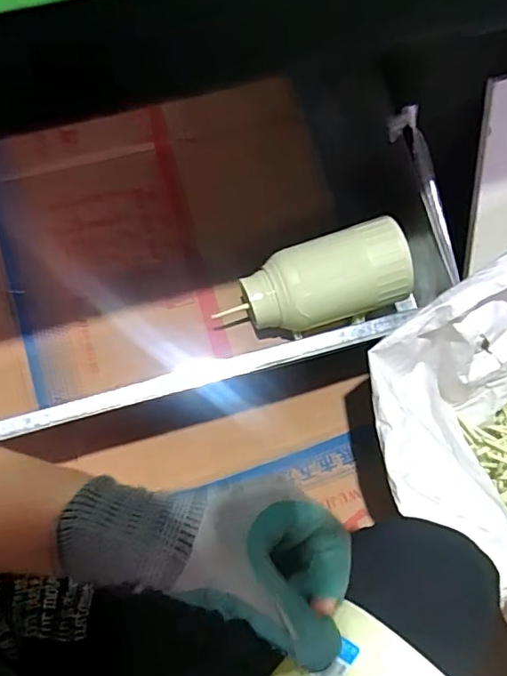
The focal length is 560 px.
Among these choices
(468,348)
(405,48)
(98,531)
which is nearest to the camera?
(98,531)

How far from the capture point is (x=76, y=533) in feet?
0.95

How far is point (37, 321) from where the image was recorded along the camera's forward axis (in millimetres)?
955

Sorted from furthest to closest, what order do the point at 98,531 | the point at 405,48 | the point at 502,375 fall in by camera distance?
the point at 502,375 → the point at 405,48 → the point at 98,531

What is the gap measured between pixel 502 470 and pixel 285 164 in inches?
24.15

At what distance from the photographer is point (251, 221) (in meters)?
1.00

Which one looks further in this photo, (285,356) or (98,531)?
(285,356)

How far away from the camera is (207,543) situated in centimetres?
27.8

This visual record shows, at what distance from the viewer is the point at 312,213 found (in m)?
0.98

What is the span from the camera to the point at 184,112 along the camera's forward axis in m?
0.97

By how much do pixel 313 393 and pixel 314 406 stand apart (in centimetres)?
2.3

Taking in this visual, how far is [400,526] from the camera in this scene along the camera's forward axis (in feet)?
1.43

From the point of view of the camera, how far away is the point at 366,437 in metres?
0.98

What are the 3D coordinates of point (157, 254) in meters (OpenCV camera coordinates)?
(-0.167, -0.141, 1.013)

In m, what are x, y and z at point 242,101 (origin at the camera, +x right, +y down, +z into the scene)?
(-0.016, -0.382, 0.964)

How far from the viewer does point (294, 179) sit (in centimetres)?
96.5

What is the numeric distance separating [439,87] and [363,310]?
0.32m

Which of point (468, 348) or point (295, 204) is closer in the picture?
point (468, 348)

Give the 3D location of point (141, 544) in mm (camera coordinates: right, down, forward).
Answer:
(-57, 106, 277)

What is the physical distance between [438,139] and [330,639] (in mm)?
769

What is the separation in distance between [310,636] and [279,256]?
0.67m

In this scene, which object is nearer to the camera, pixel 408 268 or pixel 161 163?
pixel 408 268

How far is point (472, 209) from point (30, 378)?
0.77m
